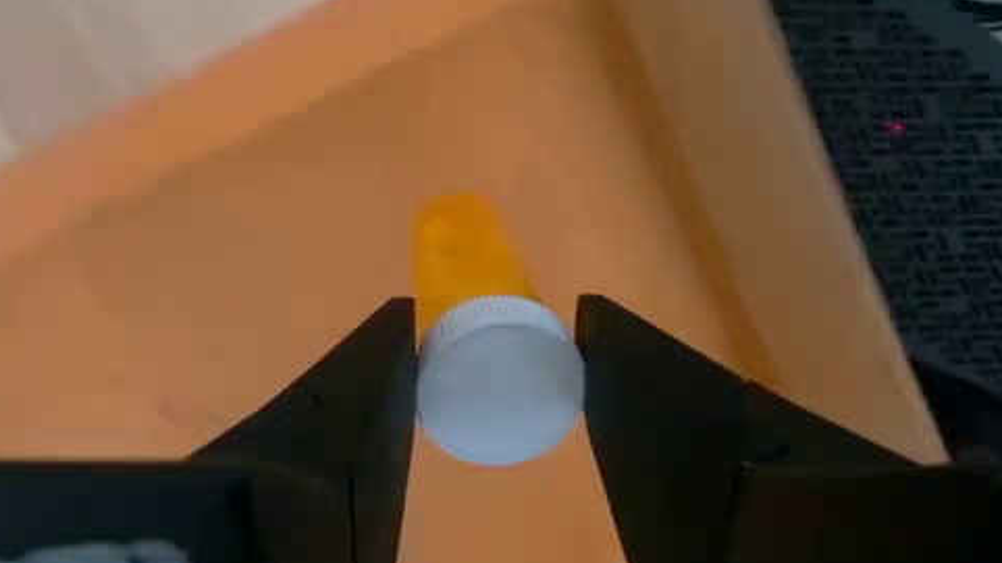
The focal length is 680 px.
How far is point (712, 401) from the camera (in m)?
0.07
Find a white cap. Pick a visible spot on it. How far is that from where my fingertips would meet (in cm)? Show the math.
Where the fingertips would meet: at (491, 322), depth ≈ 10.9 cm
White cap: at (499, 393), depth ≈ 9.9 cm
Forward = object depth − fingertip depth = 9.9 − 10.9 = -1.0 cm
Right of the fingertips ≈ 0.0 cm
Down from the fingertips ≈ 0.9 cm
Total distance = √(forward² + right² + down²) = √((-1.0)² + 0.0² + 0.9²) = 1.3 cm
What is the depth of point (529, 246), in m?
0.19
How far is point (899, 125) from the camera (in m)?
0.48
